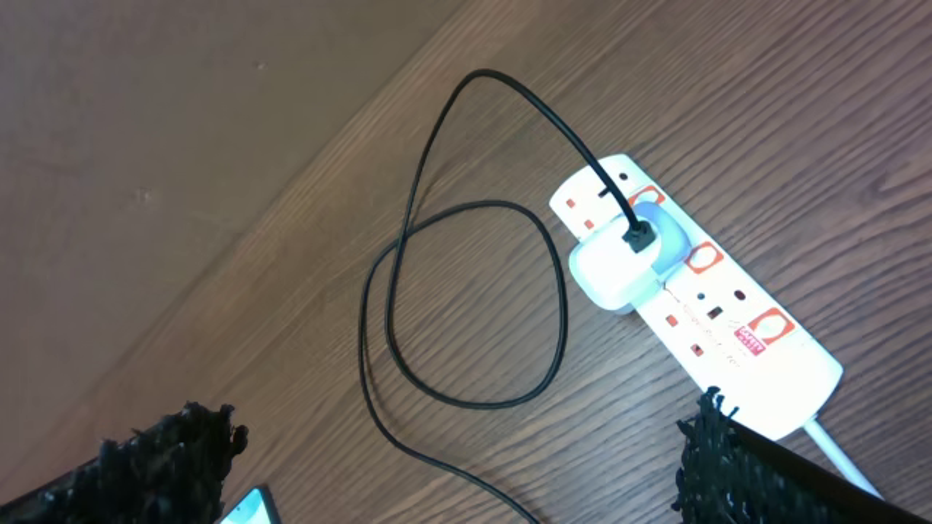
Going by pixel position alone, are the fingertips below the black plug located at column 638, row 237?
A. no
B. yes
B
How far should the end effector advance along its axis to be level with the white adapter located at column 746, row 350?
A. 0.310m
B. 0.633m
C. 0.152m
C
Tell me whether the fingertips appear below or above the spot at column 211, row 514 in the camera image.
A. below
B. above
B
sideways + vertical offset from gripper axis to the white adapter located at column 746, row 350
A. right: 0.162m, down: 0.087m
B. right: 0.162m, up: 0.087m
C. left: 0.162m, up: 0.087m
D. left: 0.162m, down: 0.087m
A
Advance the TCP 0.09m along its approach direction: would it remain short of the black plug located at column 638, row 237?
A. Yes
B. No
A
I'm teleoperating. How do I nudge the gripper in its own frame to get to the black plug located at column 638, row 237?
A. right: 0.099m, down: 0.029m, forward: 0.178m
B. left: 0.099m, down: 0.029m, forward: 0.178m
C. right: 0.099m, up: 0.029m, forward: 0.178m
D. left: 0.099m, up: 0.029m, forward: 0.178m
A
